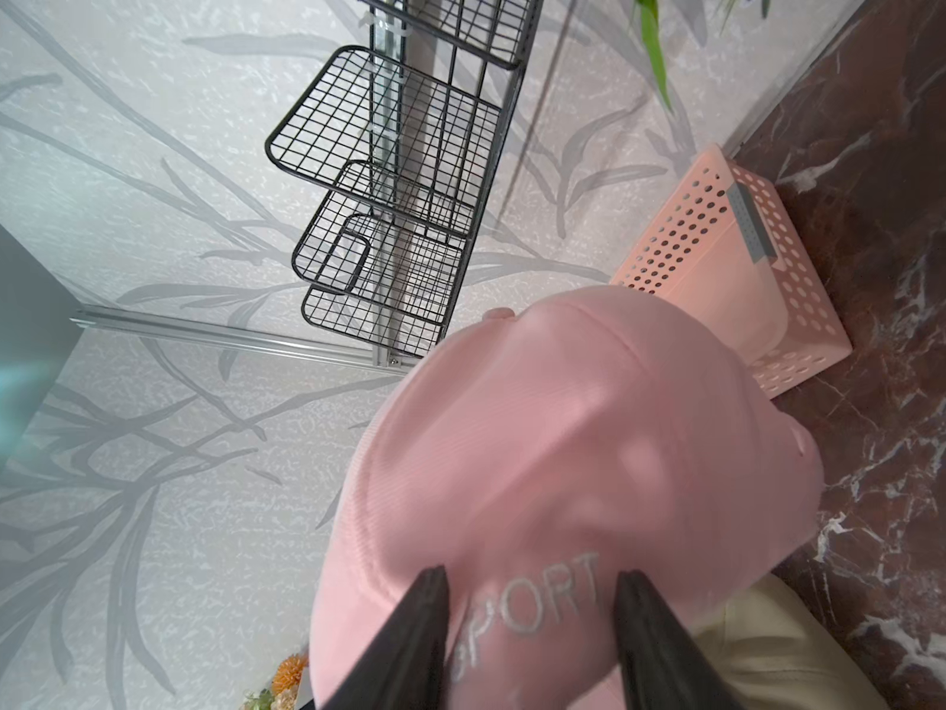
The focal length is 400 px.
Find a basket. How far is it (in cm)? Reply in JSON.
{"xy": [716, 257], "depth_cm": 45.2}
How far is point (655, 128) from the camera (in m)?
0.474
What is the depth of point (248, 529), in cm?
72.3
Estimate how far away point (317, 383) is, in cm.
87.0
